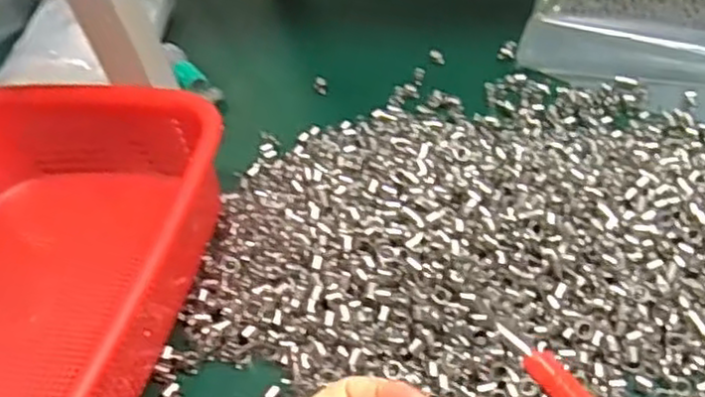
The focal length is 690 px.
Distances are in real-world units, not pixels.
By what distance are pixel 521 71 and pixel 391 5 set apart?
0.220 metres

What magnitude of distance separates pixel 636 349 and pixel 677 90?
0.275m

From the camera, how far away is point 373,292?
40.2 centimetres

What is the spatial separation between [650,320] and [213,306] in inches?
10.35

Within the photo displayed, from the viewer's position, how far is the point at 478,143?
1.677 ft

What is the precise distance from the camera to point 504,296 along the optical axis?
0.382 m

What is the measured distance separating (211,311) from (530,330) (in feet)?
0.641

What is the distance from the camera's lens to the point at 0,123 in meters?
0.531

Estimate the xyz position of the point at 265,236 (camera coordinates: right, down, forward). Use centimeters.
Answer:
(-5.1, 2.5, 46.1)

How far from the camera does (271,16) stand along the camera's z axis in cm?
78.0

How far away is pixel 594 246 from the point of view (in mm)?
387

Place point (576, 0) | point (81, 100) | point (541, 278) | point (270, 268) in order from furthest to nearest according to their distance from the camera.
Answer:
point (576, 0), point (81, 100), point (270, 268), point (541, 278)

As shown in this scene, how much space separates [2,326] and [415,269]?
0.247 meters

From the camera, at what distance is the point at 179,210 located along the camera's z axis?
41.8cm

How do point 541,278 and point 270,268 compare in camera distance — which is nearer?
point 541,278

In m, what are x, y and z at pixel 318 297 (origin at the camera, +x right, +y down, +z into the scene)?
(-0.017, 0.058, 0.413)

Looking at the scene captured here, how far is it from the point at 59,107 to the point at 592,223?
14.86 inches

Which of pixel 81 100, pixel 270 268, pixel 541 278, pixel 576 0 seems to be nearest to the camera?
pixel 541 278

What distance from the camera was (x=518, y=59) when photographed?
601 mm

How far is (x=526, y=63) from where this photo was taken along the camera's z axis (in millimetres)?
597

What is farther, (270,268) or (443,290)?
(270,268)

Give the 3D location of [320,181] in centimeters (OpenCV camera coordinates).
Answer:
(-1.8, -1.1, 48.5)
